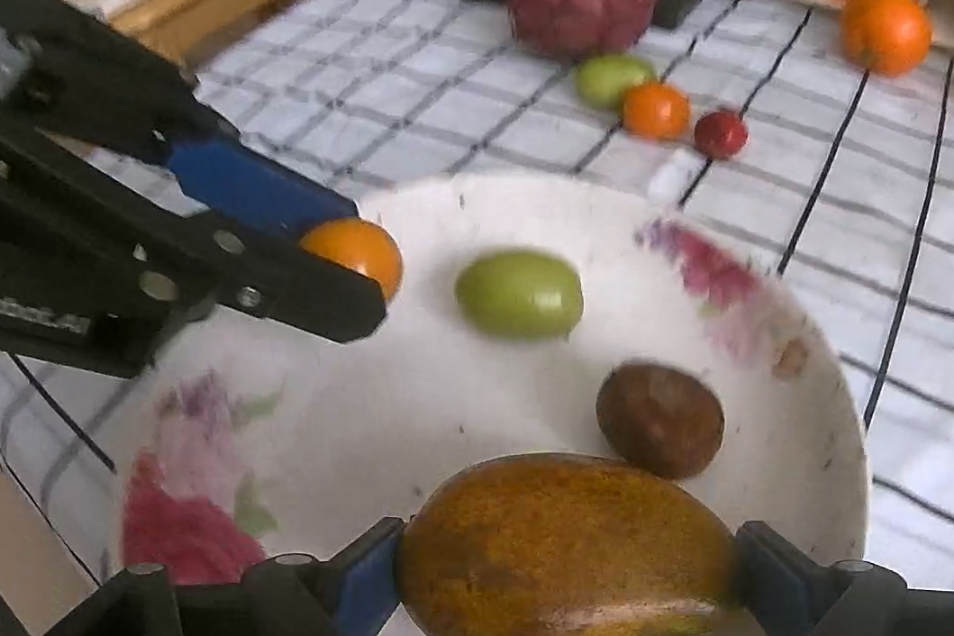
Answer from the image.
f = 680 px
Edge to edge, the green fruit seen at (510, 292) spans 1 inch.
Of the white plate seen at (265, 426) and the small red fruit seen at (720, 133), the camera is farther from the small red fruit.
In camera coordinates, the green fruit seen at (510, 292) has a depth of 8 inches.
